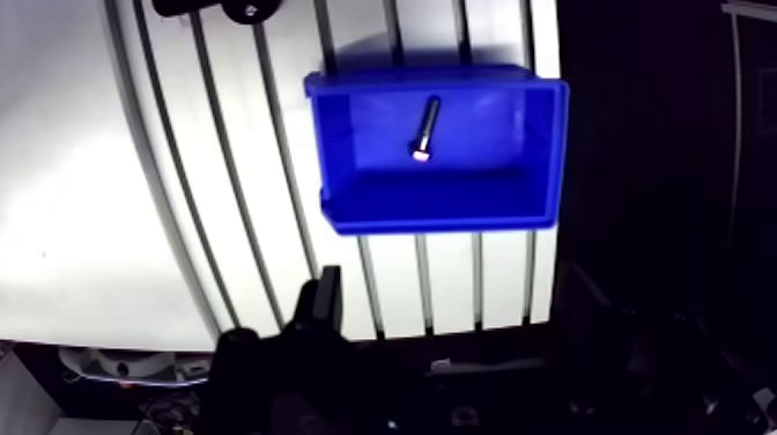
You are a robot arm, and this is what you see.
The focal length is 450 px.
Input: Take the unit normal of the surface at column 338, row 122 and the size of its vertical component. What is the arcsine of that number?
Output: 28°
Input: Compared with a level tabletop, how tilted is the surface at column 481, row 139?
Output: 1°
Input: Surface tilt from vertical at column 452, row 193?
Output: 6°
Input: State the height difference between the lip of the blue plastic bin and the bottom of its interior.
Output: 0.072 m
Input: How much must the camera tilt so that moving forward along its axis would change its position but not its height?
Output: 63°
